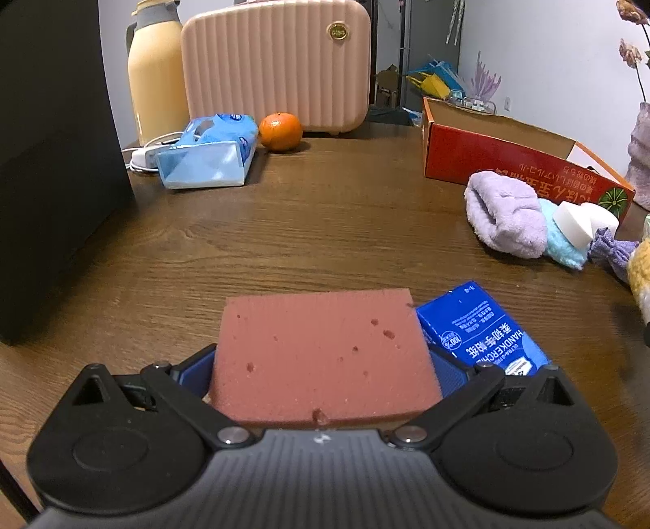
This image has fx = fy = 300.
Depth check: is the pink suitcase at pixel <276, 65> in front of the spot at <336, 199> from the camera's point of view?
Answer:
No
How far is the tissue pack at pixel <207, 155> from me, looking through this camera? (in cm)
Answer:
About 29.8 cm
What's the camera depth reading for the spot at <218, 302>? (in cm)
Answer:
About 19.7 cm
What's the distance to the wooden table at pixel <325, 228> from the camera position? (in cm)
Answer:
About 26.1 cm
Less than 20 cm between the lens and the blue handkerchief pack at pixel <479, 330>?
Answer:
Yes
